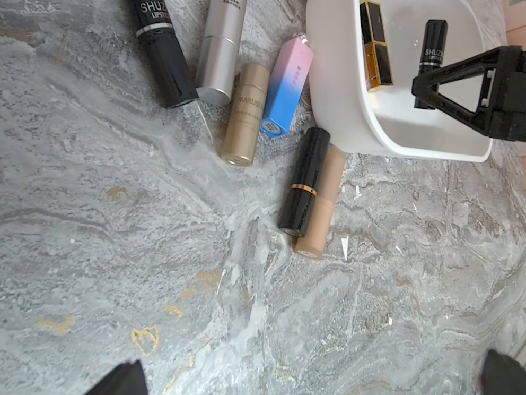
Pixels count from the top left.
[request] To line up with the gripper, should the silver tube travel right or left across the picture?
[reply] right
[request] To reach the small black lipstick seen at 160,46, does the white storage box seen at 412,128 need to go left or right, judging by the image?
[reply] left
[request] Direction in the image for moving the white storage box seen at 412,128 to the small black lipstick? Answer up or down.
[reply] up
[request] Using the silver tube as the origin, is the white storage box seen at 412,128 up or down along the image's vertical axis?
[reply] down
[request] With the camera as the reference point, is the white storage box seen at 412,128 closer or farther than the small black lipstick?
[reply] farther
